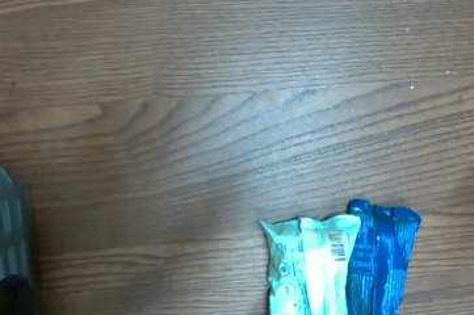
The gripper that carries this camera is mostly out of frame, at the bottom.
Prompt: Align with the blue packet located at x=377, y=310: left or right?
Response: Right.

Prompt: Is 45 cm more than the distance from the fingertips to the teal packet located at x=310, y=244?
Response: Yes.

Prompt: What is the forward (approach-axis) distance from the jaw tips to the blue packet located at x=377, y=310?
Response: 7.3 in.

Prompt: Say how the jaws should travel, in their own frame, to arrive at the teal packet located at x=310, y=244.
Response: 1.9 in to the right / 6.1 in down / 8.4 in forward.

